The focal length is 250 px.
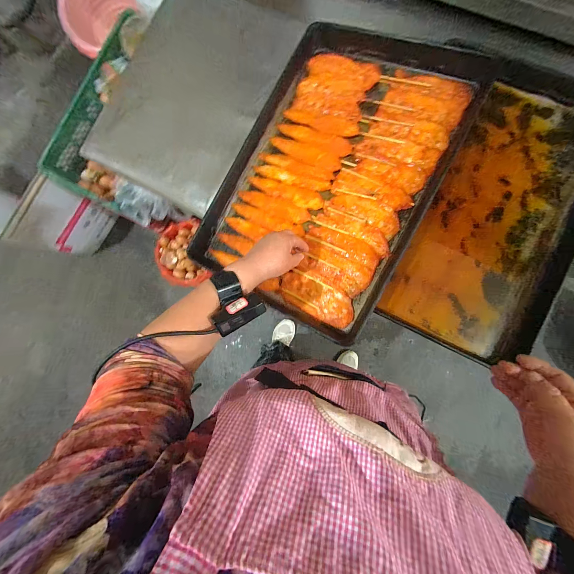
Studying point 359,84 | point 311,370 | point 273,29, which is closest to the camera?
point 311,370

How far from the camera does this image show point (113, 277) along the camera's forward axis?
4.901 feet

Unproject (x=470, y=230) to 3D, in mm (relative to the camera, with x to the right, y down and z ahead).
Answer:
(401, -123, 552)

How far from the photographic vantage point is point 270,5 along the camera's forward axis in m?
0.674

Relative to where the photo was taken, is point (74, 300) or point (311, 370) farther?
point (74, 300)

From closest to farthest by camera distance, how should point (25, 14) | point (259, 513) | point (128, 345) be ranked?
point (259, 513) < point (128, 345) < point (25, 14)

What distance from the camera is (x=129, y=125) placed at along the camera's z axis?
0.619m

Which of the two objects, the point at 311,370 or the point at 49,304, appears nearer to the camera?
the point at 311,370

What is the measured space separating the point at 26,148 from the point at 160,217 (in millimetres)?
1715

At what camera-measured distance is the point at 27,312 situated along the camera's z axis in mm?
1497

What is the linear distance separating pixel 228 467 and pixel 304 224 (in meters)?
0.451

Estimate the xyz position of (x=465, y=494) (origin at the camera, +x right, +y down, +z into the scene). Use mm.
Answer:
(157, 182, 222)

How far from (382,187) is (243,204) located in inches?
11.91

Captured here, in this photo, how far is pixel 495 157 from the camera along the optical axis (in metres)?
0.554

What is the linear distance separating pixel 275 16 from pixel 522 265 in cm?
86.7

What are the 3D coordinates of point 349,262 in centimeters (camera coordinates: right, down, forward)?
(12.2, -4.7, 49.7)

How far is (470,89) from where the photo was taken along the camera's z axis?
497 millimetres

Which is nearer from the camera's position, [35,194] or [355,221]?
[355,221]

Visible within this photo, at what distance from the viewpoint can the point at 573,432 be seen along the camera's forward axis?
0.271 meters

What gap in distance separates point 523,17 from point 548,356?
1382mm

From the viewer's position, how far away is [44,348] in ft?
4.943

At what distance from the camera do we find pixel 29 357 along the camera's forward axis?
1.500m

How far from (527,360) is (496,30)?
3.366 ft
